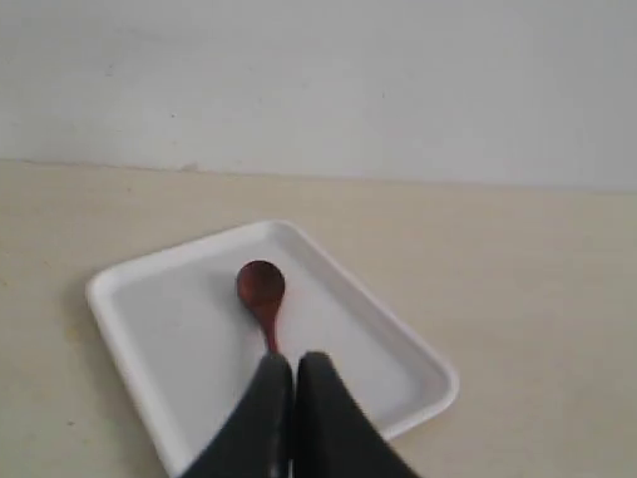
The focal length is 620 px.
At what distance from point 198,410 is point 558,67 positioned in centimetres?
44.3

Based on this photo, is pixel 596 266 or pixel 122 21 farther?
pixel 122 21

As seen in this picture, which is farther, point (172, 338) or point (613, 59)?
point (613, 59)

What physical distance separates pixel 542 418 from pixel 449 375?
6.2 cm

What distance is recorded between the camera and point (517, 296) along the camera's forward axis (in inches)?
20.08

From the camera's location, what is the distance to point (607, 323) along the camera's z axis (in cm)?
48.3

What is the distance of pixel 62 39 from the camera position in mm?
614

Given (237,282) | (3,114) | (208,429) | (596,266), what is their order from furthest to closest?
(3,114) → (596,266) → (237,282) → (208,429)

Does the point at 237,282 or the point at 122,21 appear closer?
the point at 237,282

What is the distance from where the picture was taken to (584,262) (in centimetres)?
55.1

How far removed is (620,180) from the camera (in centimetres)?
64.7

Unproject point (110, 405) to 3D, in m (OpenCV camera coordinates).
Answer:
(-0.140, 0.112, 0.415)

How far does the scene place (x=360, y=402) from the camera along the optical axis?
41.5 cm

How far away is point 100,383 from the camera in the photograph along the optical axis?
0.432 m

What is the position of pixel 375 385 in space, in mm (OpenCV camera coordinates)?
(39, 101, 427)

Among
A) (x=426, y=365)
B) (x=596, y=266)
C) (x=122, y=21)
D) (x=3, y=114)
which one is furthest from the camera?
(x=3, y=114)

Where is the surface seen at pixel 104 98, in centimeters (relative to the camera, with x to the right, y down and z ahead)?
(-22.6, -14.8, 64.7)

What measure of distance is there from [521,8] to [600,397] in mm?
338

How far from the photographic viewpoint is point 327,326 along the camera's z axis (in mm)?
477

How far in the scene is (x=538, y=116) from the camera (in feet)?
2.014

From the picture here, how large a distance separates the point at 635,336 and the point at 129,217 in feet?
1.498

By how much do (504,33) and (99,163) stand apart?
17.64 inches

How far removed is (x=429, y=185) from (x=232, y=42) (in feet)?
0.832
